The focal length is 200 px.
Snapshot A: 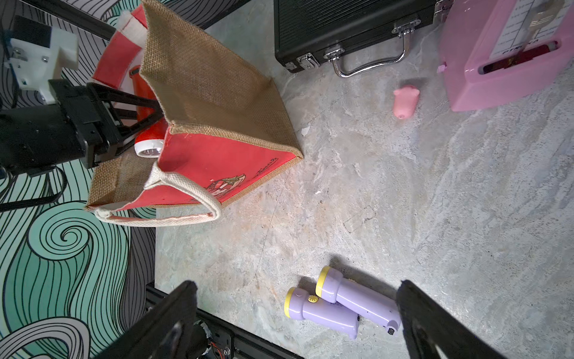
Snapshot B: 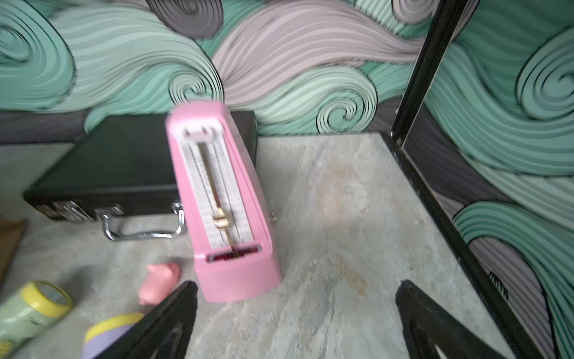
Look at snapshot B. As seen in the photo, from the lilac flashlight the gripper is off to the right.
